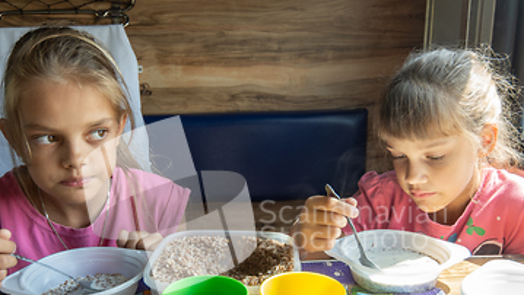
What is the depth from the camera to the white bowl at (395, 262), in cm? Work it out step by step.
Opposite edges: (325, 253), (470, 253)
Actual size across the view ≈ 28.5 cm
Apparent size = 470 - 325 = 145 px
Focal length ≈ 450 px
Distance from the camera = focal length · actual size / apparent size = 450 · 28.5 / 145 = 88.4 cm
